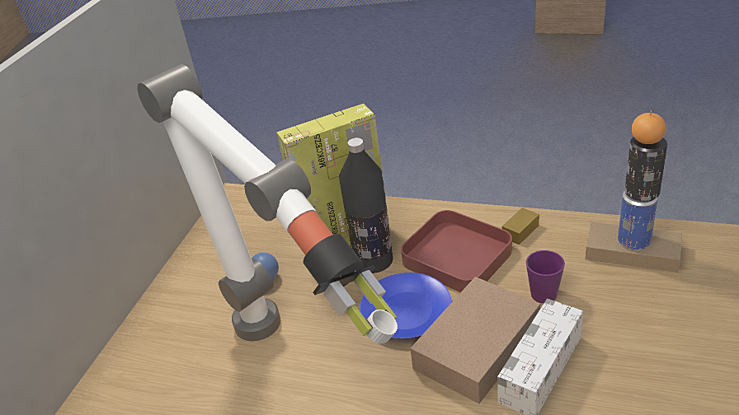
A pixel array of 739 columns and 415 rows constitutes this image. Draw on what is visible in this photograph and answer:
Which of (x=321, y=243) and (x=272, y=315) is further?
(x=272, y=315)

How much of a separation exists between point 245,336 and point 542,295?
23.44 inches

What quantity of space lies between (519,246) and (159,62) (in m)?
0.888

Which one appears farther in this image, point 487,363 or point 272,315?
point 272,315

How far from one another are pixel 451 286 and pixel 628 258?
14.50 inches

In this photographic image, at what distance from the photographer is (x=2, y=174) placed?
47.56 inches

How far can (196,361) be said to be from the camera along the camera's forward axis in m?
1.443

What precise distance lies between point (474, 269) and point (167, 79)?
743mm

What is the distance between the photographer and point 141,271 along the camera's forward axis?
1.606 m

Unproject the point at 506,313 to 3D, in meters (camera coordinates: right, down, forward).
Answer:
(0.256, 0.199, 1.367)

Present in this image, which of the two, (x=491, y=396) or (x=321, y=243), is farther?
(x=491, y=396)

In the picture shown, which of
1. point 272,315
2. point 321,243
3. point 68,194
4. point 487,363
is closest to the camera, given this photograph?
point 321,243

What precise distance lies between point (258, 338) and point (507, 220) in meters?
0.626

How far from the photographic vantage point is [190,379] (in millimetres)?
1407

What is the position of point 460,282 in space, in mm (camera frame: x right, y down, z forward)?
(186, 154, 1491)

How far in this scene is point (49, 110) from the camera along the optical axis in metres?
1.297

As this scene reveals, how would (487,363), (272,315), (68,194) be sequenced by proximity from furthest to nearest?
(272,315) > (68,194) > (487,363)

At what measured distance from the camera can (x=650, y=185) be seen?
4.579ft

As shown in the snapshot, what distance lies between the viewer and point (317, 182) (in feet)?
4.982

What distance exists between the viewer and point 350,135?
1.492m

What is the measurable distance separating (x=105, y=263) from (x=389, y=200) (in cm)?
67.4

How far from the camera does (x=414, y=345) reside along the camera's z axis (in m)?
1.330

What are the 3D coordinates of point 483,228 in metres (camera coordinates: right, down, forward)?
(0.255, 0.047, 1.627)
